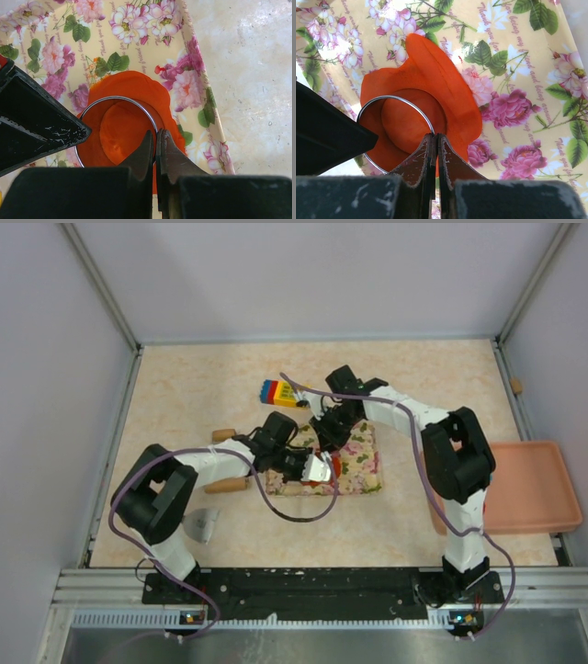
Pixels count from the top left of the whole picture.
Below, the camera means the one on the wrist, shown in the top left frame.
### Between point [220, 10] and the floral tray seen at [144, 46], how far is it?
7.0 cm

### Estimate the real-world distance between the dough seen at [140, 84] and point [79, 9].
10.3 cm

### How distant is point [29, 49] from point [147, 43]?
13.9 cm

